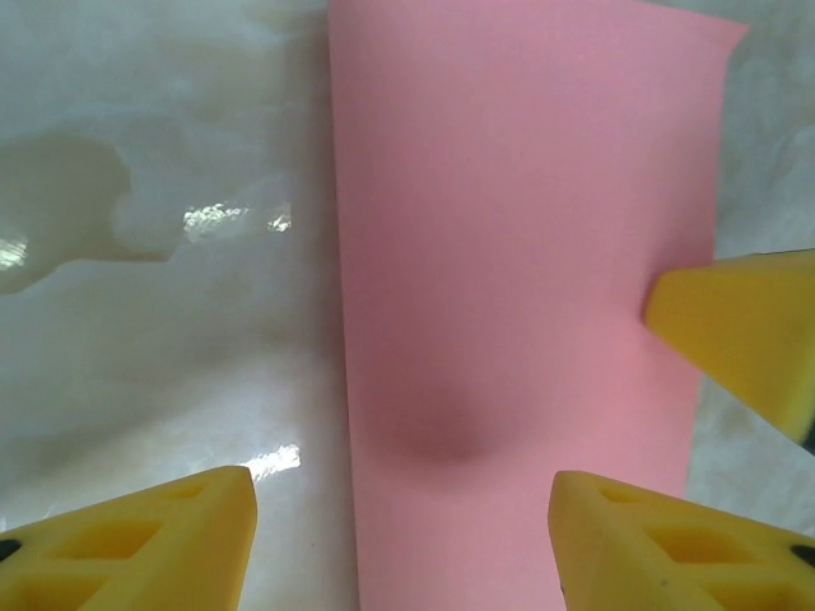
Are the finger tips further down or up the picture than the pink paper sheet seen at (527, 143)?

The finger tips are further down in the picture.

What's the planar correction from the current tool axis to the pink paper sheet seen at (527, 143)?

The in-plane displacement from the gripper axis to the pink paper sheet seen at (527, 143) amounts to 0.035 m to the right and 0.052 m up.

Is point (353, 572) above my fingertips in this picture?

No.

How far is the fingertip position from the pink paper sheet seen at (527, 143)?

The straight-line distance between the gripper tips and the pink paper sheet is 0.102 m.

